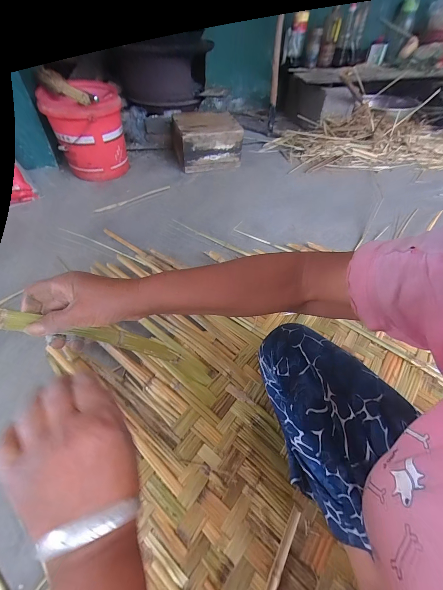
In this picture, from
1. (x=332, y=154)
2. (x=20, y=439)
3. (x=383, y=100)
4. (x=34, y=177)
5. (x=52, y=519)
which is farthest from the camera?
(x=383, y=100)

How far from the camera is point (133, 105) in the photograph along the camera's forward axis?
1.26 metres

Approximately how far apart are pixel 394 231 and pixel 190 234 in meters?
0.73

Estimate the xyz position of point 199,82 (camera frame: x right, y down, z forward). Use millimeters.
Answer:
(-108, -1049, 1262)

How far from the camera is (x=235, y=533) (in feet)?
1.21

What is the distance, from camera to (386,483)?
258 mm

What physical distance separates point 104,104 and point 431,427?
115.6cm

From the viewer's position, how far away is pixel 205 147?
1061 mm

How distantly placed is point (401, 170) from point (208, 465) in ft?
5.11

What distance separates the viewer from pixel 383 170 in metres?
1.25

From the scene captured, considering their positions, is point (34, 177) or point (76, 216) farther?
point (34, 177)

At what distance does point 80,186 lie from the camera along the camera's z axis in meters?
1.01

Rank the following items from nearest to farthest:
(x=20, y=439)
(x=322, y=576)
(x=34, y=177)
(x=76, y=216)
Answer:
1. (x=20, y=439)
2. (x=322, y=576)
3. (x=76, y=216)
4. (x=34, y=177)

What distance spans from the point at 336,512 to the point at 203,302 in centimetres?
34.4

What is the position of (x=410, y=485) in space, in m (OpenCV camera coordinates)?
(0.171, 0.173, 0.231)

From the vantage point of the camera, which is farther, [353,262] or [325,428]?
[325,428]

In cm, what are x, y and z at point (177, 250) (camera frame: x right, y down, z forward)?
(-14.1, -14.2, 81.3)

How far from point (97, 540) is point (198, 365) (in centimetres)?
36.3

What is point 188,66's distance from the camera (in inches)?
46.17

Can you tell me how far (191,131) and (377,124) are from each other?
98.5cm

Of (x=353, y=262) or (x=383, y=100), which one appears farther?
(x=383, y=100)

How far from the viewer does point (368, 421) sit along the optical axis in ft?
1.14

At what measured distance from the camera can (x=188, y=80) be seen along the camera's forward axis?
1.29 metres
